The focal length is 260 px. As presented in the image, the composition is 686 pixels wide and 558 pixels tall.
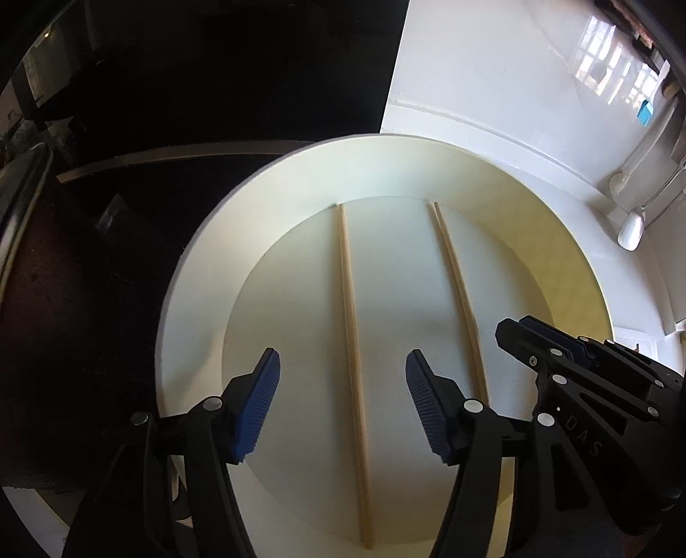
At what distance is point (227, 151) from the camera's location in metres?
0.252

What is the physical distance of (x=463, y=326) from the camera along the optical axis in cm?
16.6

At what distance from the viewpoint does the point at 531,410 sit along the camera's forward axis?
5.71 inches

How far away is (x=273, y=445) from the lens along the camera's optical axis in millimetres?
125

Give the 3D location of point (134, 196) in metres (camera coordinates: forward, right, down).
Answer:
(0.222, -0.245, -0.106)

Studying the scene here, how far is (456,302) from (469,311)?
0.011 meters

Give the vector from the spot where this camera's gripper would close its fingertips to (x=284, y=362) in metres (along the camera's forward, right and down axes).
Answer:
(0.016, -0.034, 0.009)

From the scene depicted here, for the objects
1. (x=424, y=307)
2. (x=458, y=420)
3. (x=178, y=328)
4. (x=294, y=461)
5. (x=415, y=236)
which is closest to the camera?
(x=458, y=420)

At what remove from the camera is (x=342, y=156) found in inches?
6.38

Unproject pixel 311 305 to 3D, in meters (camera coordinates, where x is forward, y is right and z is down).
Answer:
(0.163, -0.020, 0.012)

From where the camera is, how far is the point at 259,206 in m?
0.146

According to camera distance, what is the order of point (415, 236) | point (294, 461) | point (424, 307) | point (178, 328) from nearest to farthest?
point (178, 328) → point (294, 461) → point (424, 307) → point (415, 236)

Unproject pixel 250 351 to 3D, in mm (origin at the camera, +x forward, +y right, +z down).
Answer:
(147, -56, 39)

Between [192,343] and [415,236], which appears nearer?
[192,343]

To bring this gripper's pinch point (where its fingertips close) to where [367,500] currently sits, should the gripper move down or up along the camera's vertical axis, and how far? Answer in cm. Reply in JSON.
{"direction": "down", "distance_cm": 8.8}

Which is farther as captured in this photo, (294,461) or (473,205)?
(473,205)

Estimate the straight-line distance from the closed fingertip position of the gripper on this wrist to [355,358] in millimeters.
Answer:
22

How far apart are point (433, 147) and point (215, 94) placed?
0.222 metres

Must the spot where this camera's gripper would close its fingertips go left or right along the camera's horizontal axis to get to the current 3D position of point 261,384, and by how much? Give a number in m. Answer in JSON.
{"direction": "left", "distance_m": 0.031}

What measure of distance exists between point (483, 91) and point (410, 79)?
0.096 metres

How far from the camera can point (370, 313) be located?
164mm

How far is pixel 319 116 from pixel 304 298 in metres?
0.189

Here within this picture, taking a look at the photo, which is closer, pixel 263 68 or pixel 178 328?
pixel 178 328

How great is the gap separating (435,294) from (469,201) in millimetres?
92

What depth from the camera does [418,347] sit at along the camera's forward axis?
15.8 centimetres

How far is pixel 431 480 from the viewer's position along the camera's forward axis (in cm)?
12.2

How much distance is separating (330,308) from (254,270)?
0.187ft
